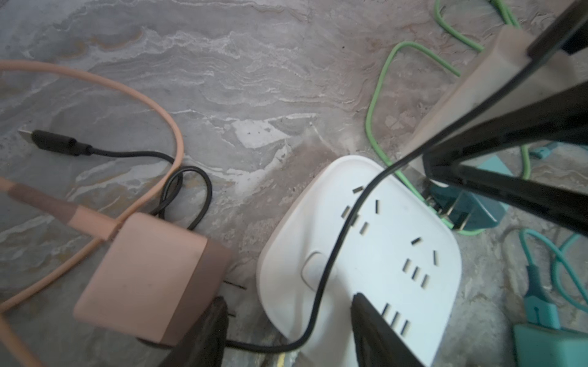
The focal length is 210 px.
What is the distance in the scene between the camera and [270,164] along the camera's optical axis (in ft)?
0.45

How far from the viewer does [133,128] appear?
0.12m

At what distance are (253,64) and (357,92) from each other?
83 millimetres

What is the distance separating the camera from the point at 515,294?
15.8cm

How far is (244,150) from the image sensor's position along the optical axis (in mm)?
136

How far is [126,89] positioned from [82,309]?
115mm

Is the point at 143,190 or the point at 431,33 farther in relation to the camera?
the point at 431,33

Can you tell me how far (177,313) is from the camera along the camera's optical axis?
85 millimetres

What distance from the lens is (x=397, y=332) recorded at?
10.1cm

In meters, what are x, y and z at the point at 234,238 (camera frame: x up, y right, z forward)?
(-0.028, -0.032, 0.123)

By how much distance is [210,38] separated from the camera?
0.15m

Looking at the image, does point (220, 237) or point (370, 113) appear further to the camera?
point (370, 113)

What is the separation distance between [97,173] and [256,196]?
0.288 ft

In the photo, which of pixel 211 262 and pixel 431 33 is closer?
pixel 211 262

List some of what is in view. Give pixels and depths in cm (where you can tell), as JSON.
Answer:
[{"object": "teal plug", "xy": [471, 213], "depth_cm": 14.3}, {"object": "loose black cable", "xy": [331, 264]}, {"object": "pink plug", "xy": [149, 276], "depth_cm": 8.3}, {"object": "cream plug", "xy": [471, 89], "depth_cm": 8.6}]

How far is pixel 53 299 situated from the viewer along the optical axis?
9.9 centimetres

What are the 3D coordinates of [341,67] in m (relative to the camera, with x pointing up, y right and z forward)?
(0.092, 0.043, 0.169)

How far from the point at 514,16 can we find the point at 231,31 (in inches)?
12.33
